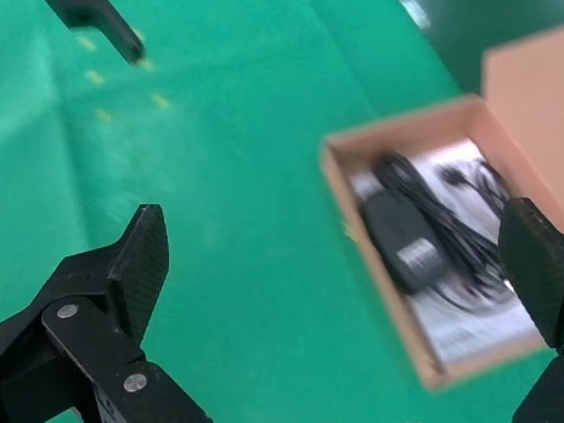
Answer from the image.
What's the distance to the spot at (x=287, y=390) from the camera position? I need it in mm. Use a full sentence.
The camera is separated from the spot at (x=287, y=390) by 451 millimetres.

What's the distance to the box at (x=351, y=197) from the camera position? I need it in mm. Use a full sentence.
The camera is separated from the box at (x=351, y=197) by 532 millimetres.

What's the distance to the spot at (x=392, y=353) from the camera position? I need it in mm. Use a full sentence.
The camera is separated from the spot at (x=392, y=353) by 470 millimetres.

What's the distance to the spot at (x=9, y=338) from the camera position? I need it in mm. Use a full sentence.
The camera is separated from the spot at (x=9, y=338) by 97 millimetres.

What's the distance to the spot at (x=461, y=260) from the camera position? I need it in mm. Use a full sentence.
The camera is separated from the spot at (x=461, y=260) by 488 millimetres.

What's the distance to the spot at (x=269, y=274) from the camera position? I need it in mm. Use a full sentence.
The camera is separated from the spot at (x=269, y=274) by 505 millimetres.

